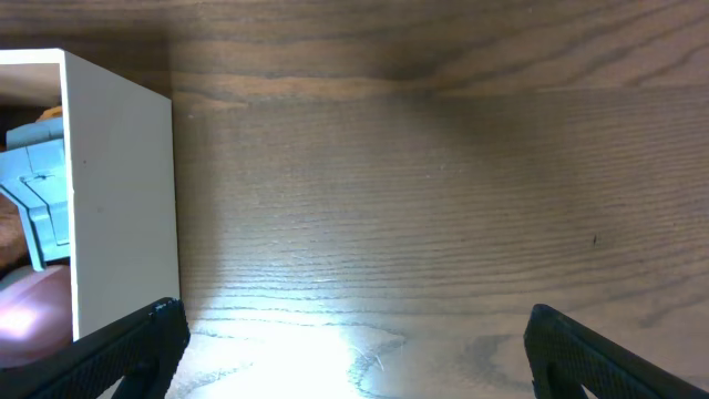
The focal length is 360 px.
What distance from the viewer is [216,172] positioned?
0.269m

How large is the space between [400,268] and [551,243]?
0.372 feet

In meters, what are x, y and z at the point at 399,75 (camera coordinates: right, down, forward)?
(0.036, -0.090, 0.265)

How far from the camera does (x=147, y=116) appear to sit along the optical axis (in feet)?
0.773

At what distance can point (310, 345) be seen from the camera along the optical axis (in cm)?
27.1

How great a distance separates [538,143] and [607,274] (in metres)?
0.110

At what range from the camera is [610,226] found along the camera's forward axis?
26.4 centimetres

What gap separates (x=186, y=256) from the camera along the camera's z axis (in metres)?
0.271

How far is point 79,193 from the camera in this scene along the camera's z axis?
0.172m

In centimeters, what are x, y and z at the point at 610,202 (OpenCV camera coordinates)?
(19.2, 0.3, 26.4)

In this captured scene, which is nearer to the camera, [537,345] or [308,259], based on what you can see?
[537,345]

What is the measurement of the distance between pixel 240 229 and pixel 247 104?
94 millimetres

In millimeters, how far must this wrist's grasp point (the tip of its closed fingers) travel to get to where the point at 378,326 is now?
186

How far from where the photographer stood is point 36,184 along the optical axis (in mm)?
199

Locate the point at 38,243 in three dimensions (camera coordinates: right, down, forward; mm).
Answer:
(-182, 26, 207)

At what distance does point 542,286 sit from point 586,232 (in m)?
0.052

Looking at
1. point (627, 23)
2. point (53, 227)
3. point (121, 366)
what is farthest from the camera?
point (627, 23)

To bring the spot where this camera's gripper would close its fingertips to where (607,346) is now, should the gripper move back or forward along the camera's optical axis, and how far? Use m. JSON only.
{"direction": "back", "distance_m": 0.026}

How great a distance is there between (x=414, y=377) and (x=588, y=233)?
0.552 feet

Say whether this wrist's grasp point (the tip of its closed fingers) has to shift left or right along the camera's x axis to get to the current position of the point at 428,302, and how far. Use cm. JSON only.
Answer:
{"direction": "right", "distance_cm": 5.8}

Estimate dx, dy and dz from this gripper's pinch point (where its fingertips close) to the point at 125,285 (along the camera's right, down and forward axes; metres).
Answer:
(-0.128, 0.015, 0.108)

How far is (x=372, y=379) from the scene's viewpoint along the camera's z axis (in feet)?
0.887

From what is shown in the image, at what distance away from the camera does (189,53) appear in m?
0.268

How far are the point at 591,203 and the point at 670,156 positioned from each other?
0.067 metres

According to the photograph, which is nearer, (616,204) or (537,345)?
(537,345)

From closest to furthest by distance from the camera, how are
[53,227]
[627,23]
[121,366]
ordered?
[121,366] < [53,227] < [627,23]
